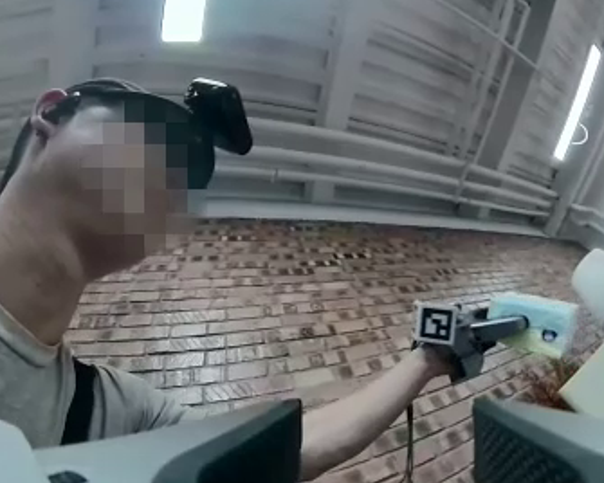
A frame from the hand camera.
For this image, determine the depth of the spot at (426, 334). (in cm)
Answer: 29.4 cm
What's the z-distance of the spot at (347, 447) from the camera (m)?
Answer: 0.255 m
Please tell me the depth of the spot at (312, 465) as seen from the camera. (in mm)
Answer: 248 mm
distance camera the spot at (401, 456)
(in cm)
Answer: 49.0 cm
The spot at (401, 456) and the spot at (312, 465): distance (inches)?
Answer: 16.1 in
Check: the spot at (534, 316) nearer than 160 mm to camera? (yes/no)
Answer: No
